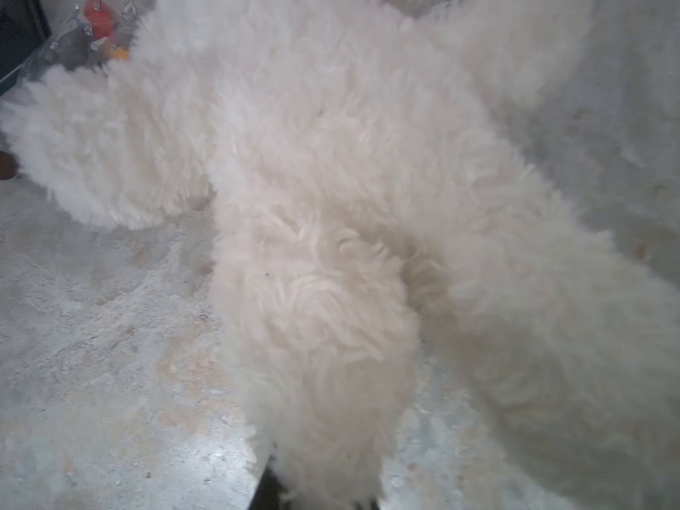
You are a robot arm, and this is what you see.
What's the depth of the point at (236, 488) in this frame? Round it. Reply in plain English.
In camera coordinates, the point at (236, 488) has a depth of 17 cm.
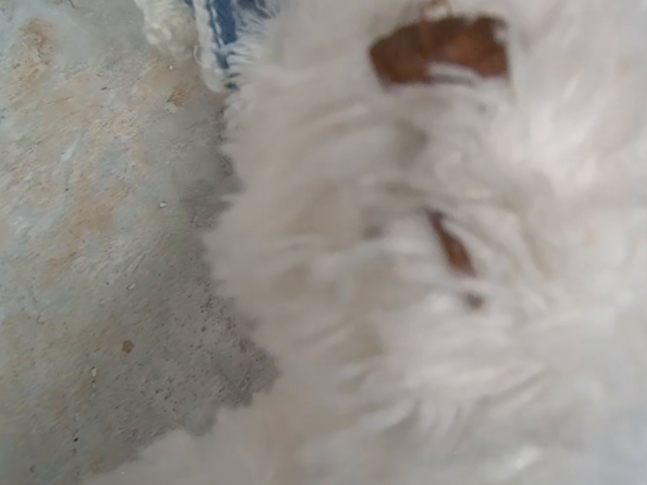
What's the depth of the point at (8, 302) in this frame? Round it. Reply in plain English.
In camera coordinates, the point at (8, 302) has a depth of 21 cm.
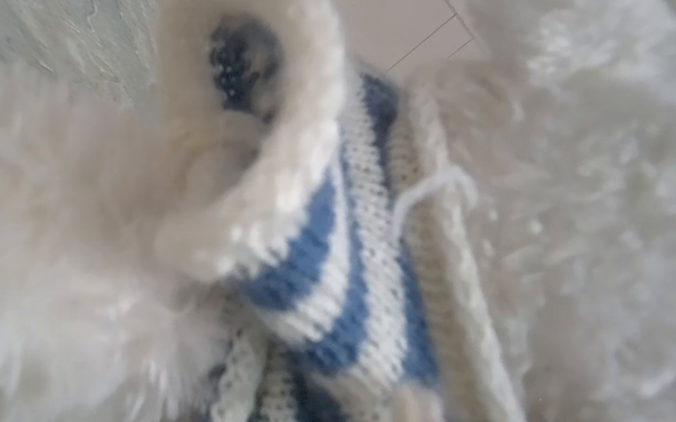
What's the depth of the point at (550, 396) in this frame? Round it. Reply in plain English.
In camera coordinates, the point at (550, 396) has a depth of 9 cm.
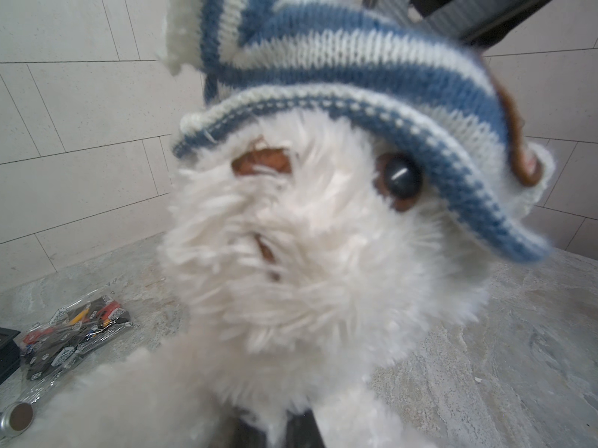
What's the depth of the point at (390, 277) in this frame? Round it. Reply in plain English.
In camera coordinates, the point at (390, 277) has a depth of 7 cm.
